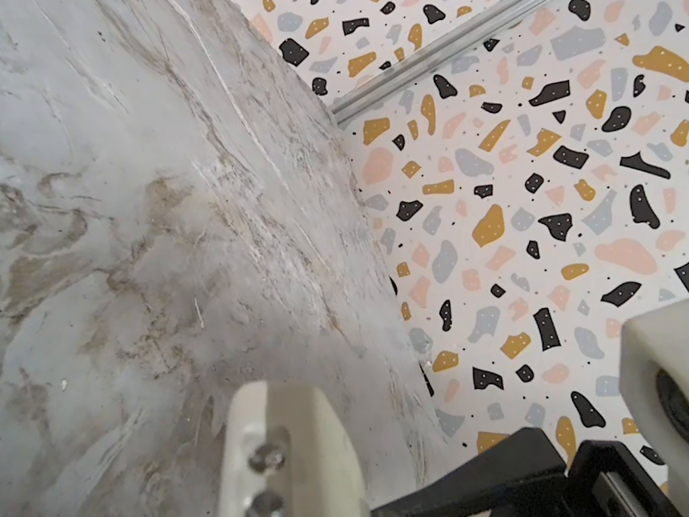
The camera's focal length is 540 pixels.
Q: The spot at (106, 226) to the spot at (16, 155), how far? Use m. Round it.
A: Just about 0.05 m.
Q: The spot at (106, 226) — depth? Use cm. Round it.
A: It's about 27 cm away.
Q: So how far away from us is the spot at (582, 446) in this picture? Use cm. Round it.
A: 19 cm from the camera.
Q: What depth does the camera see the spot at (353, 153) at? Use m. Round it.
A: 0.93 m from the camera.
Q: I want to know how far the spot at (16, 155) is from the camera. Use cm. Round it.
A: 23 cm from the camera.
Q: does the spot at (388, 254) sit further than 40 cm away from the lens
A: yep
